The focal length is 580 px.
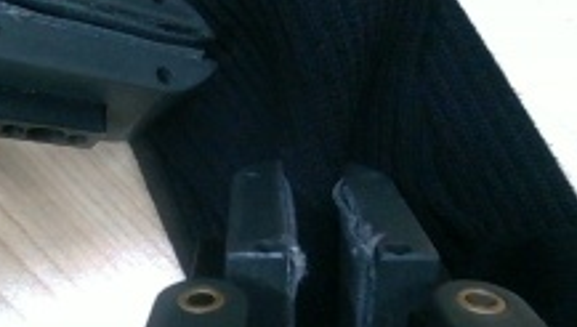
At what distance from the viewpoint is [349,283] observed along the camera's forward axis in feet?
0.27

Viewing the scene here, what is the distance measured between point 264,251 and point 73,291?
0.07m

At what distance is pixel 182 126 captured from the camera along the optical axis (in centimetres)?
10.4

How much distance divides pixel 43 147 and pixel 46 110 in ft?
0.14

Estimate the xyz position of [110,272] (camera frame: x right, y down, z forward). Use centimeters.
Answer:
(-3.8, 2.3, 11.9)

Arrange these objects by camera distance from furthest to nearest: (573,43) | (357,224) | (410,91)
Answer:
(573,43) > (410,91) > (357,224)

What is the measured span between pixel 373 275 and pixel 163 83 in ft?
0.16

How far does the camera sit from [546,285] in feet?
0.32

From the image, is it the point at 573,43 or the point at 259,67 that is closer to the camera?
the point at 259,67

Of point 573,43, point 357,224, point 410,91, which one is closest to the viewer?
point 357,224

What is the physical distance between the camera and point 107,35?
0.305 feet

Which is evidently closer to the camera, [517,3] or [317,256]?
[317,256]

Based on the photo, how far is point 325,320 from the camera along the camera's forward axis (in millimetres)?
89

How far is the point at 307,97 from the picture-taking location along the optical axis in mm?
96

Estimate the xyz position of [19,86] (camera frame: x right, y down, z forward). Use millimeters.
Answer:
(-43, -12, 90)

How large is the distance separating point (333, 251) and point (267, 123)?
2.5 cm

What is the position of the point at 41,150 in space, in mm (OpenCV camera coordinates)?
(-56, -3, 128)

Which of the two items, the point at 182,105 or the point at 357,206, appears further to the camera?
the point at 182,105

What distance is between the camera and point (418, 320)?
0.07m

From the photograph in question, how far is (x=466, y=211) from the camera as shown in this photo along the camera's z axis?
3.91 inches

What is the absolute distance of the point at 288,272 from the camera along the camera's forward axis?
0.07 m

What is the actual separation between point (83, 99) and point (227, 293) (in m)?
0.04

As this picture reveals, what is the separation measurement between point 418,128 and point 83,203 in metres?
0.07
